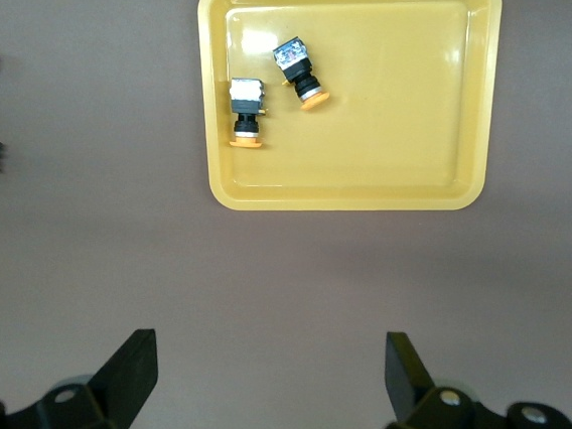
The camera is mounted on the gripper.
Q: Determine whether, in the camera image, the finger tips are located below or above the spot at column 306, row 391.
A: above
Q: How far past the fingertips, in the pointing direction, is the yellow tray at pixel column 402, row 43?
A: 0.315 m
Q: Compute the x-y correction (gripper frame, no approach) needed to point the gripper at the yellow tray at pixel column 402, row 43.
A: 0.133 m to the right, 0.206 m up
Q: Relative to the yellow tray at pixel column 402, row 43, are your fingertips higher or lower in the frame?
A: lower
